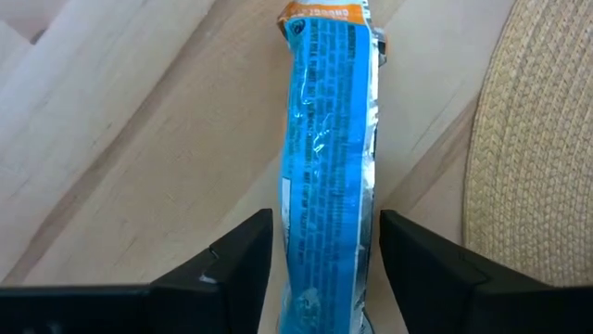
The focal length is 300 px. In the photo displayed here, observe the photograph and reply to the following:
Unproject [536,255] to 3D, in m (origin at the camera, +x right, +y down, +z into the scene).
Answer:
(0.099, 0.036, 0.124)

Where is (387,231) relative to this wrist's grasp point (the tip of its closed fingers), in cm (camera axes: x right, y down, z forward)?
(1.8, 0.0, -1.5)

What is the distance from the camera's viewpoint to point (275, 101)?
4.27 inches

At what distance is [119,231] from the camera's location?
111 millimetres

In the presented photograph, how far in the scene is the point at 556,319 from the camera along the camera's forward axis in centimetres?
4.1

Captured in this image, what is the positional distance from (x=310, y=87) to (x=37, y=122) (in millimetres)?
97

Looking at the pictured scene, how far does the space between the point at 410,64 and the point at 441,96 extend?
0.66 inches

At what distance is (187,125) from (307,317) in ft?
0.250

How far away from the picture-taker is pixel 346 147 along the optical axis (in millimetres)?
85

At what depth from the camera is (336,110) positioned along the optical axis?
0.085 m

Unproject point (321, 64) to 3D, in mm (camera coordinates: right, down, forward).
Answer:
(6, -30, 84)

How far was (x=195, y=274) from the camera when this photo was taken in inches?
2.41

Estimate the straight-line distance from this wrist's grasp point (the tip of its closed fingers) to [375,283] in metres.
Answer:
0.036

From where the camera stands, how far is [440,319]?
68mm

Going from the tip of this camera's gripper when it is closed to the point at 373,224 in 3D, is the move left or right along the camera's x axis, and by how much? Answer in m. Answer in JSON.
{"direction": "right", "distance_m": 0.019}

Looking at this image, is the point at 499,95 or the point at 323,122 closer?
the point at 323,122

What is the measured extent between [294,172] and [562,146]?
11.0 cm

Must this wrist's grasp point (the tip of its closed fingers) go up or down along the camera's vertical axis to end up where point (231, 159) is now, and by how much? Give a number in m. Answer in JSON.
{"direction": "up", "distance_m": 0.023}

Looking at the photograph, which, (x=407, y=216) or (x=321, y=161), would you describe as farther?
(x=407, y=216)

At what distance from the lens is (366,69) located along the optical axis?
8.5cm

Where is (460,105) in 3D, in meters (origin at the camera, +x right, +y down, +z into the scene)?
(0.061, -0.024, 0.113)

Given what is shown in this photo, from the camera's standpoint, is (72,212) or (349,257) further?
(72,212)

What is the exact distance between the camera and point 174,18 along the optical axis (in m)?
0.102

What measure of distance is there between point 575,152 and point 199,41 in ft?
0.494

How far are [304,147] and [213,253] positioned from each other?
0.124ft
